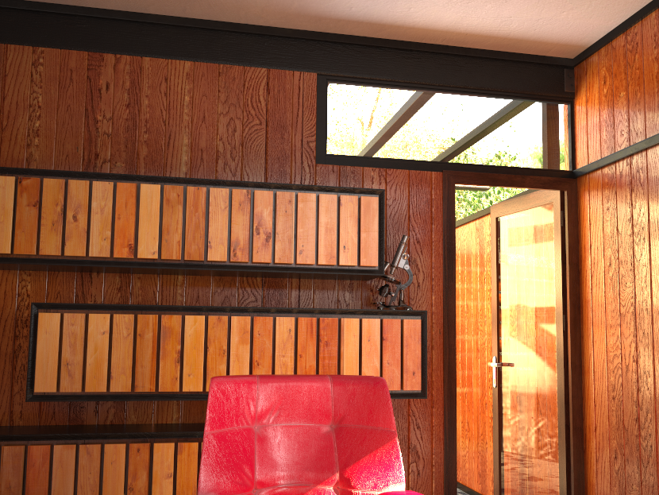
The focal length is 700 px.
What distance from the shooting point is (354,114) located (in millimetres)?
3530

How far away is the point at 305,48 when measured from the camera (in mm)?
3495

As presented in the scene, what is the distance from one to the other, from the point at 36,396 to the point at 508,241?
2678 millimetres

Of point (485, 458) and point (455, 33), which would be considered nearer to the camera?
point (455, 33)

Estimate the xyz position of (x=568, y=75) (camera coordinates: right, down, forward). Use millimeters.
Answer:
(1280, -920, 3752)

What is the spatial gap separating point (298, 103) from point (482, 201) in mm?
8902

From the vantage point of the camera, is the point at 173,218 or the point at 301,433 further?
the point at 173,218

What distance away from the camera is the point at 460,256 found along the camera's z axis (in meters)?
5.27

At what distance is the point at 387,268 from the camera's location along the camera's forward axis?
127 inches

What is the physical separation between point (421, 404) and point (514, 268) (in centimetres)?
115

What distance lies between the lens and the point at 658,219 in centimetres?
302

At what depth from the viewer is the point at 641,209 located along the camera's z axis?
10.3 feet

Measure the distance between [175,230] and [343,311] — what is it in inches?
31.3

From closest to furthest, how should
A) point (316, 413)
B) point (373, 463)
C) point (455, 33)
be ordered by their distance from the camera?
1. point (373, 463)
2. point (316, 413)
3. point (455, 33)

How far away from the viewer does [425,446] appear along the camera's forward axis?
11.0ft

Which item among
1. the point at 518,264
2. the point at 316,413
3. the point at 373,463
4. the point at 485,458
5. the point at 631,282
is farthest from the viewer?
the point at 485,458

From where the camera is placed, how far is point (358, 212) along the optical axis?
3.14 m

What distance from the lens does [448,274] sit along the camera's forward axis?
349cm

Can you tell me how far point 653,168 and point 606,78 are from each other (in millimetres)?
623

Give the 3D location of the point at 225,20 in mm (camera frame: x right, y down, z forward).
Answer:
(-497, -1082, 3400)

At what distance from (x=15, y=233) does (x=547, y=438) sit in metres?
2.79

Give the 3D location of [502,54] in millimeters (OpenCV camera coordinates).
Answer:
(907, -1007, 3680)

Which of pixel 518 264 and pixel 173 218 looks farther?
pixel 518 264
